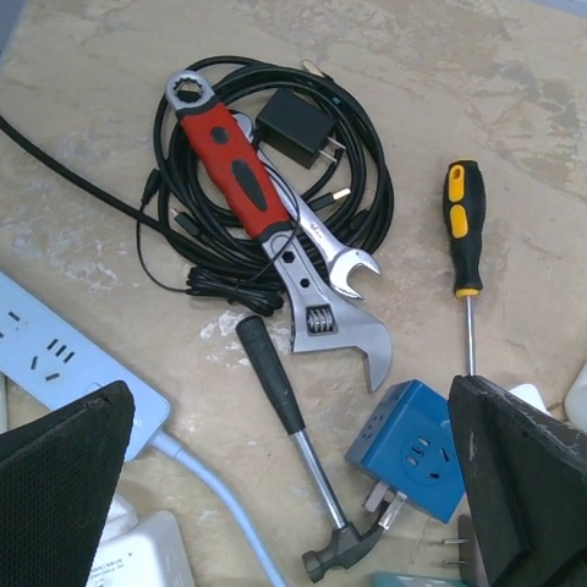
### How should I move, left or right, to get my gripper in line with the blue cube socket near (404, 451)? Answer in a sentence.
With respect to the fingers, the blue cube socket near (404, 451) is located on the right.

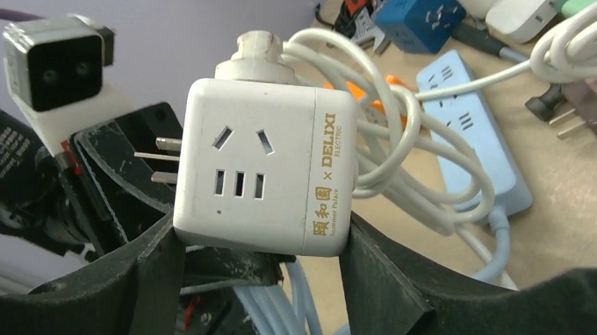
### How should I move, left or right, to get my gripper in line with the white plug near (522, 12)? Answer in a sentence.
With respect to the fingers, the white plug near (522, 12) is located on the right.

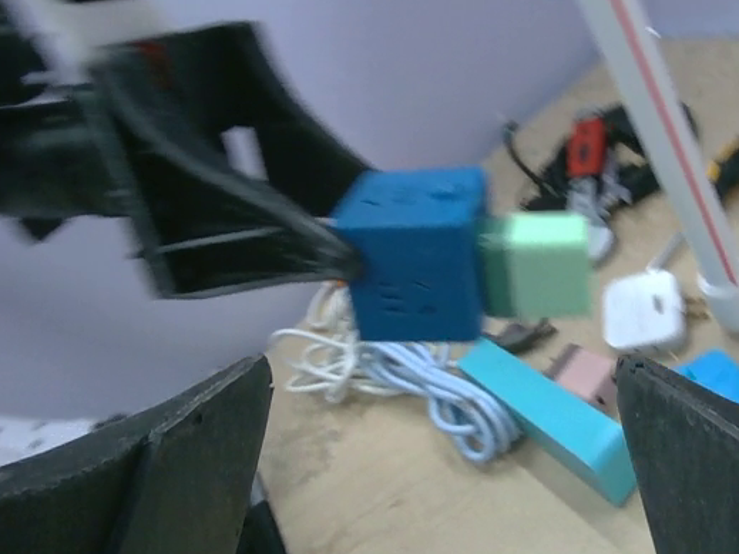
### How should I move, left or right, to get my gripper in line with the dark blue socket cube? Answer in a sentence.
With respect to the fingers, the dark blue socket cube is located on the left.

